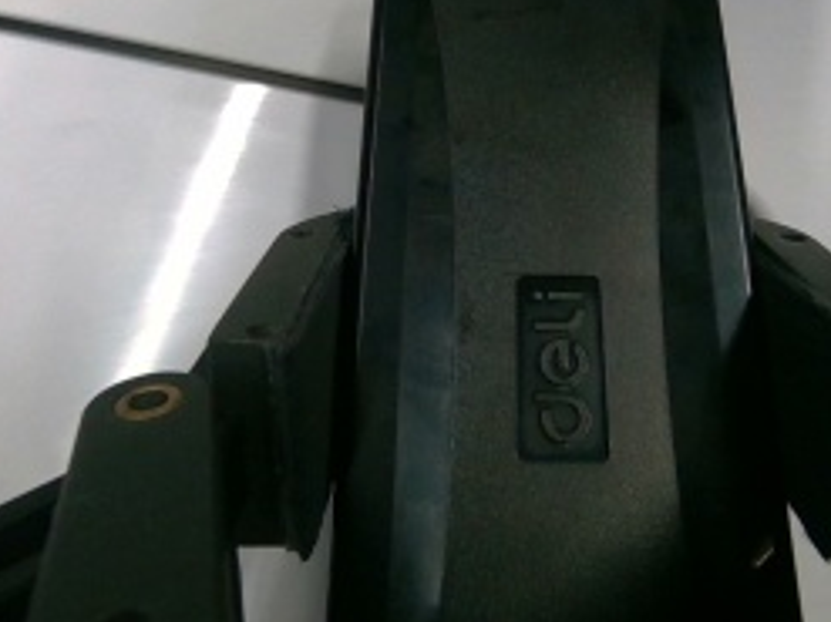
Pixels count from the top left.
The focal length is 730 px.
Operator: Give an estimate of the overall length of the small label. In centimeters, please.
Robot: 1.9 cm
